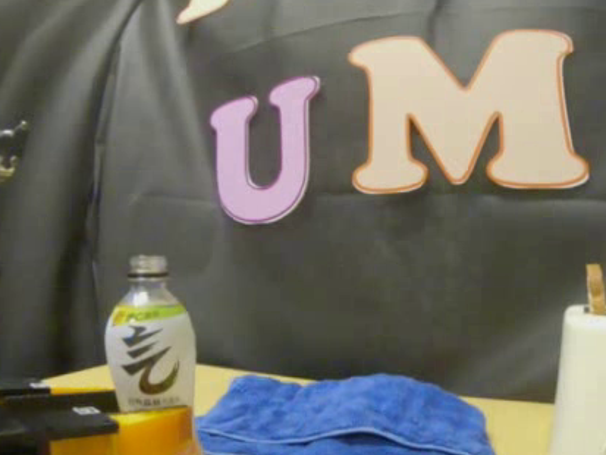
Query: Measure the straight-line distance from the spot at (247, 220) to the spot at (435, 270). Measure in cm. Just the number.
Result: 42
Query: In this picture, how far from the camera is the spot at (392, 94)? Measure in cm. Just the number.
Result: 84
Query: How much extra depth does the spot at (247, 220) have over the spot at (594, 184)? Measure in cm. Just the number.
Result: 36
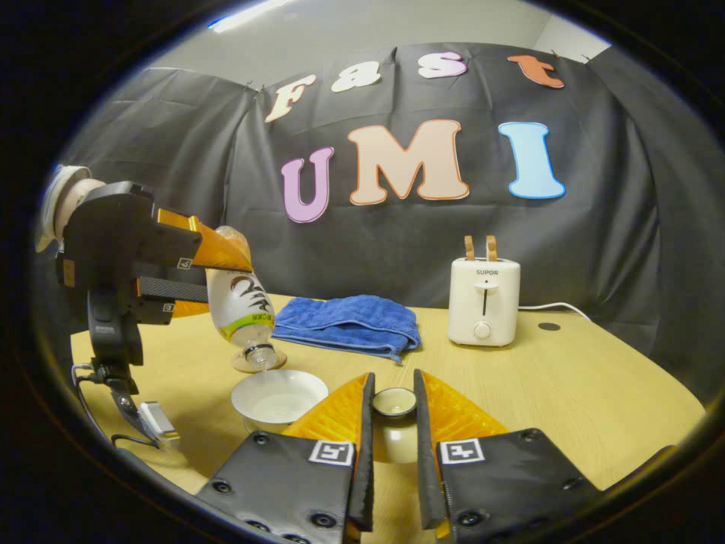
Query: Measure the straight-line distance from the spot at (260, 272) to the spot at (217, 408). Measure in cm. Just the number.
Result: 94
Query: In this picture, how far from the camera is the spot at (350, 218)? Measure in cm. Just the number.
Result: 85
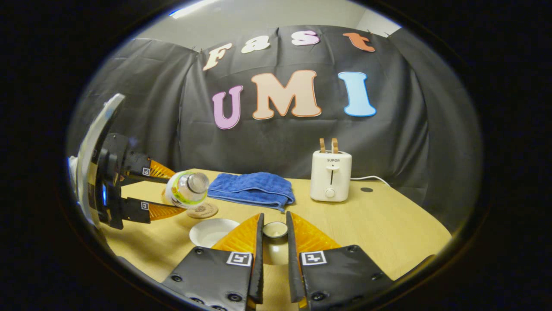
Query: Measure the straight-line distance from the spot at (223, 161) to the spot at (242, 96). Measure in cm. Just the number.
Result: 53
Query: In this picture, how far from the camera is the spot at (214, 163)? Measure in cm. Just the number.
Result: 97
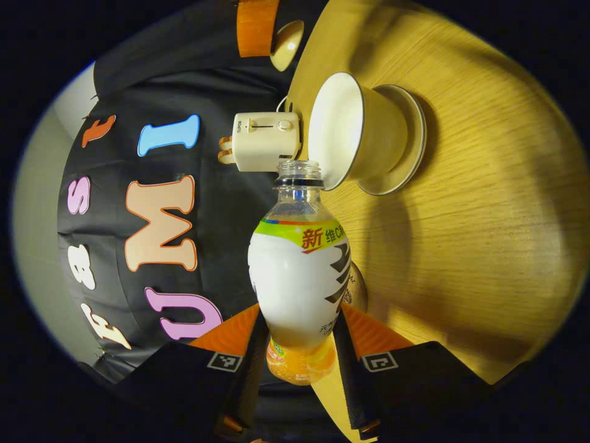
Query: Measure the straight-line distance from the spot at (145, 234) to the spot at (403, 326). Measure in cm. Just the number.
Result: 80
Query: In this picture, how far from the camera is the spot at (395, 239)? Measure in cm. Just the number.
Result: 15
